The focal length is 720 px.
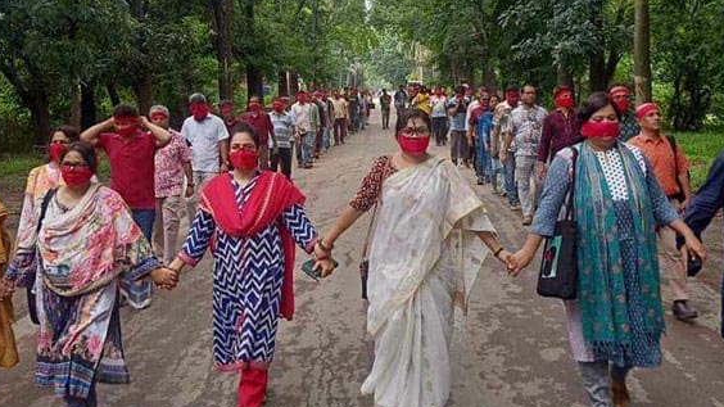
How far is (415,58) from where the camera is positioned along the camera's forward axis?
202ft

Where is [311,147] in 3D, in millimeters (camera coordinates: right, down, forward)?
(-1237, -1393, 17688)

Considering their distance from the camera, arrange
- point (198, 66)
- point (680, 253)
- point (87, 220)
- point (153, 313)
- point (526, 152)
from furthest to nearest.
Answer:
point (198, 66) → point (526, 152) → point (153, 313) → point (680, 253) → point (87, 220)

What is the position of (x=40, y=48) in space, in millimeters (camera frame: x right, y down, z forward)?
(-6669, -3235, 15166)

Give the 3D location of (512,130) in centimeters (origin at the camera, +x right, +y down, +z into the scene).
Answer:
(206, -100, 968)

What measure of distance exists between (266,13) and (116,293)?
2461cm

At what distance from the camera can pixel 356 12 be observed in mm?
38383

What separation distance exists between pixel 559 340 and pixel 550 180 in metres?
1.79

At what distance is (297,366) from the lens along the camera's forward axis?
494 cm

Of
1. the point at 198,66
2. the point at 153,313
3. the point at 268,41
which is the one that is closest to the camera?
the point at 153,313

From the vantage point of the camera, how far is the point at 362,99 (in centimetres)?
3451

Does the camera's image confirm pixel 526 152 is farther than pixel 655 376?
Yes

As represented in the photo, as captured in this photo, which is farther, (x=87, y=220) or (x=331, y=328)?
(x=331, y=328)

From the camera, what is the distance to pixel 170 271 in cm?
411

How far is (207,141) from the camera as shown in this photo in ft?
28.8

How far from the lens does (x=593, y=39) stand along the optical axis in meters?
15.1

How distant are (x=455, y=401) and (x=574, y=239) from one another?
1.28 meters

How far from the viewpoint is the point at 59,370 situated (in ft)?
12.8

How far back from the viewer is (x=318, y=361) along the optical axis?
5.01m

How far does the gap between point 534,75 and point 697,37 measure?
570 centimetres

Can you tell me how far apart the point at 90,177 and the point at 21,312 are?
3.21 m

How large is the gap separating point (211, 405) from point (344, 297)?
90.1 inches

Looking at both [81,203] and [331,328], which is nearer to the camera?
[81,203]
